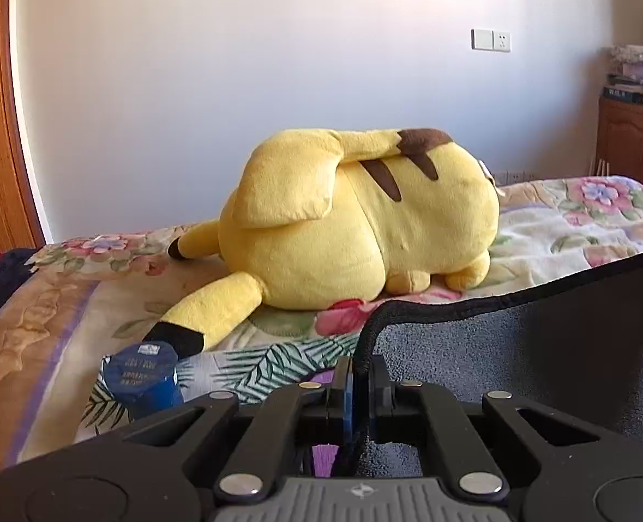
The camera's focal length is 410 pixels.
camera-to-blue round tub seen at column 142, row 379 distance (mm): 289
lens-to-big yellow plush toy seen at column 360, row 226 distance (mm): 485
the grey towel seen at column 551, row 346 distance from lens (mm): 162
the point at column 247, row 461 camera depth (mm): 66
range to the flowered bedspread seen at column 578, row 221 (mm): 689
the point at column 586, row 29 depth (from camera) (mm): 1242
